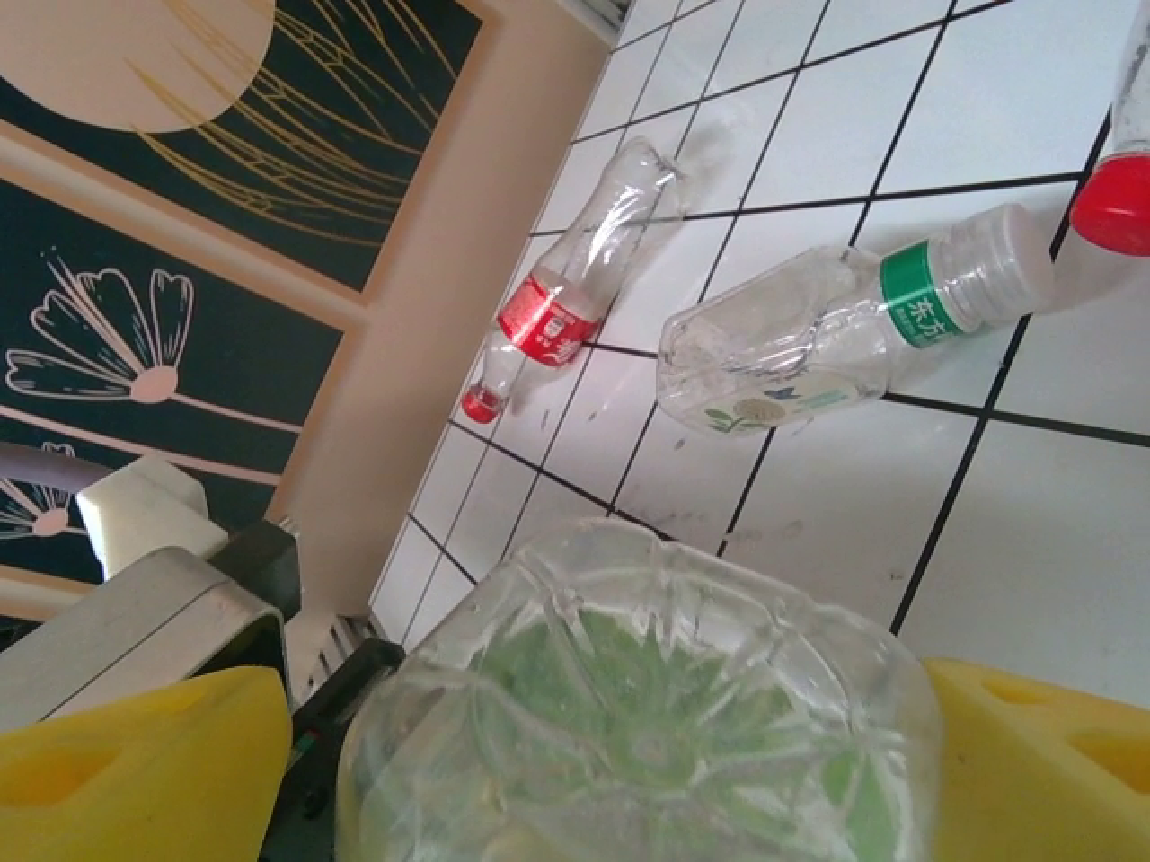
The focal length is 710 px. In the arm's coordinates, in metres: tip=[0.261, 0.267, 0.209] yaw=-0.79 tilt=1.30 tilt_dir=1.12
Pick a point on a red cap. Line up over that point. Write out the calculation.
Red cap: at (1111, 207)
Spot straight below the gripper: right of the picture
Error right in the picture ≈ 0.078 m (measured in the arm's xy plane; from this camera angle, the point appears left of the landing spot)
Error up in the picture ≈ 0.157 m
Picture right, in the arm's axes = (cos(yaw), sin(yaw)) = (cos(-0.79), sin(-0.79)) = (0.704, -0.710)
Picture up, in the arm's axes = (-sin(yaw), cos(yaw)) = (0.710, 0.704)
Move = error right × picture right + error up × picture up = 0.078 × (0.704, -0.710) + 0.157 × (0.710, 0.704) = (0.166, 0.055) m
New position = tip + move = (0.261, 0.267) + (0.166, 0.055) = (0.427, 0.322) m
Length of the move = √(0.166² + 0.055²) = 0.175 m
Lined up already (within 0.02 m)? 0.175 ≥ 0.02, so no
